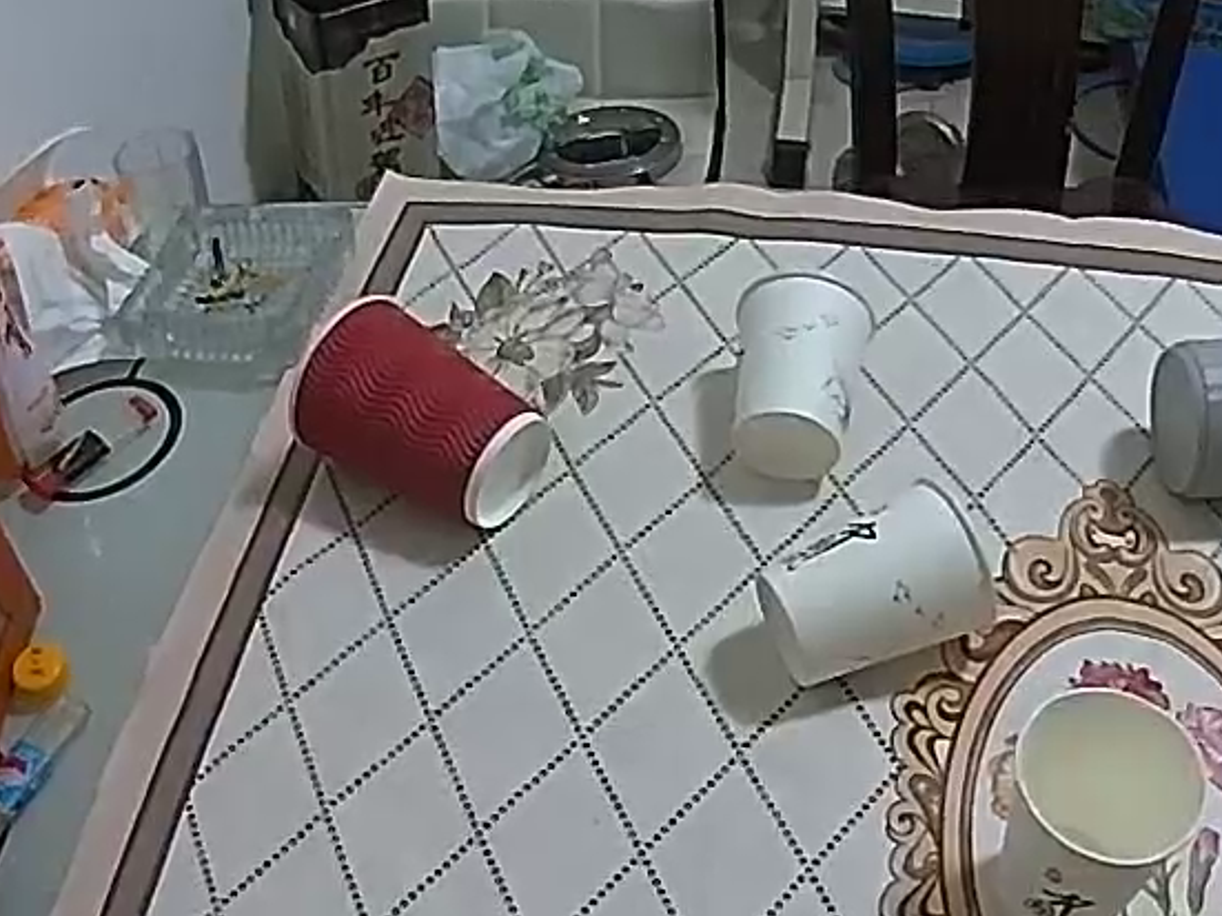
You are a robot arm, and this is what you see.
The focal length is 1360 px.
To set a sponge in the same half of the image as the white paper cup seen at x=808, y=322, should the robot put it in the right or left half? Answer in JSON.
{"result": "right"}
Splitting the picture with one vertical line so the red cup seen at x=424, y=424 and the white paper cup seen at x=808, y=322 land on different sides, which side gets the white paper cup seen at x=808, y=322: left or right? Answer in JSON.
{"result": "right"}
If the red cup seen at x=424, y=424 had to be moved to sit on the centre marker, should it go left or right? Answer in JSON.
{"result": "right"}
